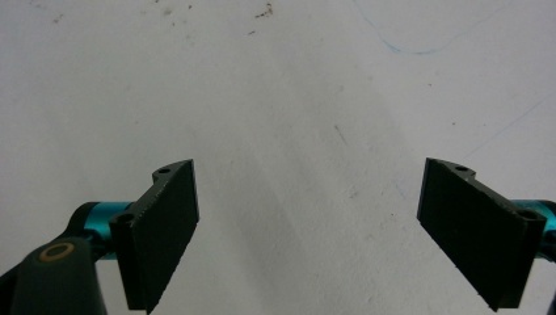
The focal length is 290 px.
Prompt: Please tell me the depth of the surface at <352, 142> as seen from the camera.
A) 41 millimetres
B) 19 millimetres
C) 186 millimetres
D) 88 millimetres
Response: C

Prompt: Looking at this photo, is the surface at <510, 211> farther from the camera than the surface at <116, 164>?
A) No
B) Yes
Response: A

Prompt: Estimate how far from the lens the surface at <53, 58> is.
A) 176 millimetres
B) 81 millimetres
C) 37 millimetres
Response: A

Prompt: I want to know how far the surface at <21, 139> is from the camera.
A) 167 millimetres
B) 258 millimetres
Response: A

Prompt: Depth estimate for the surface at <357, 240>, please.
A) 178 millimetres
B) 363 millimetres
Response: A

